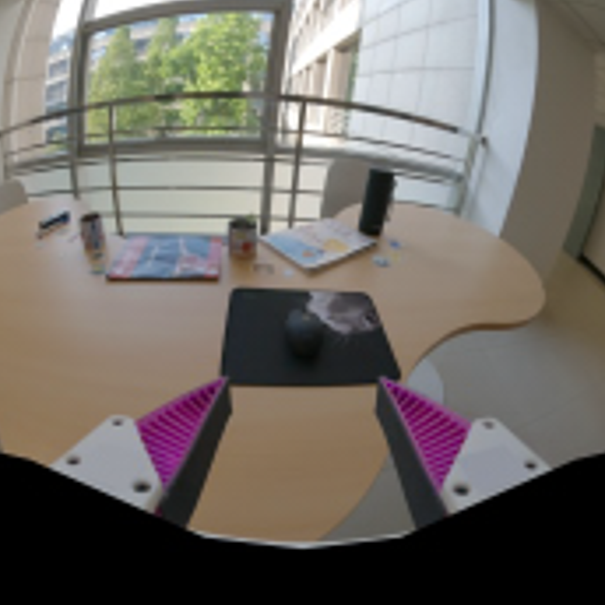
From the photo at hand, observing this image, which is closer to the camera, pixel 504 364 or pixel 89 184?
pixel 504 364

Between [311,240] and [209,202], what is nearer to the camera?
[311,240]

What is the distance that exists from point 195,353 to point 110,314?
20.9 cm

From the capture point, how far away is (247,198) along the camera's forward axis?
2.041 metres

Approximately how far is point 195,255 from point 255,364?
0.367 meters

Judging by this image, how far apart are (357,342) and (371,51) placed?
347.8 centimetres

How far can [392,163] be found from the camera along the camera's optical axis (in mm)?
1970

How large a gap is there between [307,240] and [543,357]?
6.503 feet

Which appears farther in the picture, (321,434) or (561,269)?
(561,269)

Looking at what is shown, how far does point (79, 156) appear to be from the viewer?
1.644m

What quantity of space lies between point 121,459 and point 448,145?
2457 mm

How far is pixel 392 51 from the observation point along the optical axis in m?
2.422

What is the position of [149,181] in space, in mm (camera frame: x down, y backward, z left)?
(-821, -1837, 1075)

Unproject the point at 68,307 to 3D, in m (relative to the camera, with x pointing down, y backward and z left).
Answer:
(0.027, -0.512, 0.495)

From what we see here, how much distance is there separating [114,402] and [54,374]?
0.468ft

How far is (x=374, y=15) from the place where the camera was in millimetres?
2206

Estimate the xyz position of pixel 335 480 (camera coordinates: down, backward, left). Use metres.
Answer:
(0.230, -0.347, -0.042)

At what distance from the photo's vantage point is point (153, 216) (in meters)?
1.952

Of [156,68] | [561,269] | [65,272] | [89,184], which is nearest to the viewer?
[65,272]

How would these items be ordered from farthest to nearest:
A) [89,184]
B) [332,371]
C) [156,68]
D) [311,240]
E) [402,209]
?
[89,184] > [156,68] > [402,209] > [311,240] > [332,371]

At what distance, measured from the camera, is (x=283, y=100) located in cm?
158.9

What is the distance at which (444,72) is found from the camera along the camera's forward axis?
1947mm

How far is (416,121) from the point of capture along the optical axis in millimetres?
1694
